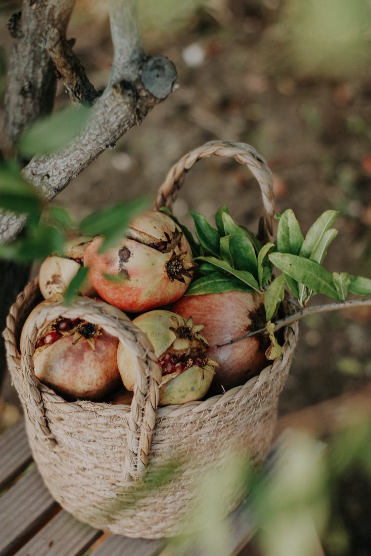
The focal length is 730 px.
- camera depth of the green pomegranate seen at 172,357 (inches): 24
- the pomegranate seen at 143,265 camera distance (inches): 24
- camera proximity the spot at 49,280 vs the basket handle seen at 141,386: basket handle seen at 141,386
